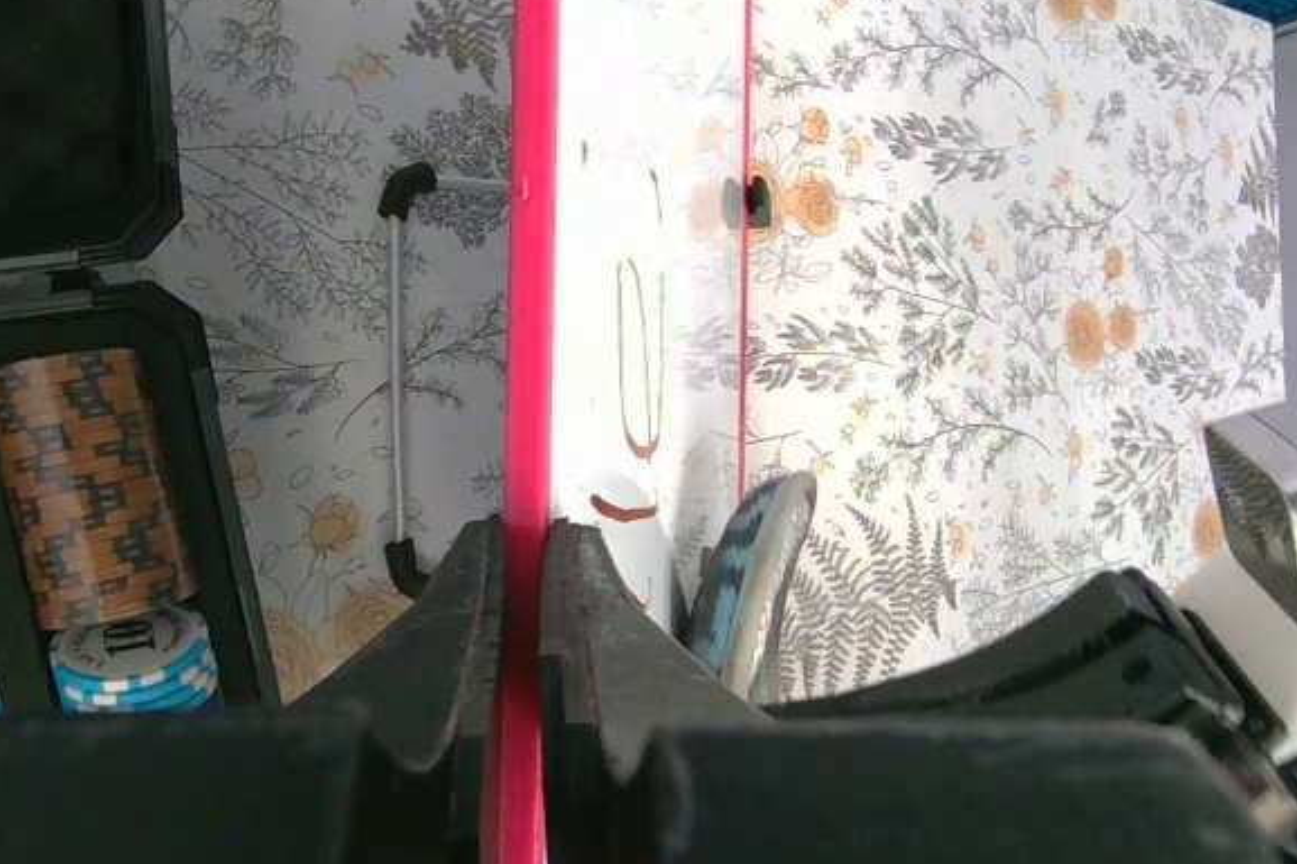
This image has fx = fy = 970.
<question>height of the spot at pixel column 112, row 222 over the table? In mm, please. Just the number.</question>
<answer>58</answer>
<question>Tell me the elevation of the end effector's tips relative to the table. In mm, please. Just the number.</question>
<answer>203</answer>
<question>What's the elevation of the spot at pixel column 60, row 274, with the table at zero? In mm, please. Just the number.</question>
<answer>45</answer>
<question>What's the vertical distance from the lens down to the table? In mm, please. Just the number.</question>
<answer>334</answer>
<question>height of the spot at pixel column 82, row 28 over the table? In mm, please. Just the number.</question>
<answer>75</answer>
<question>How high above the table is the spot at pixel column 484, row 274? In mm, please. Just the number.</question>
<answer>0</answer>
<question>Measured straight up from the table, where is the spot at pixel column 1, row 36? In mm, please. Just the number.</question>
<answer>71</answer>
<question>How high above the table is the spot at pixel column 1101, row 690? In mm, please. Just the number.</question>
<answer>200</answer>
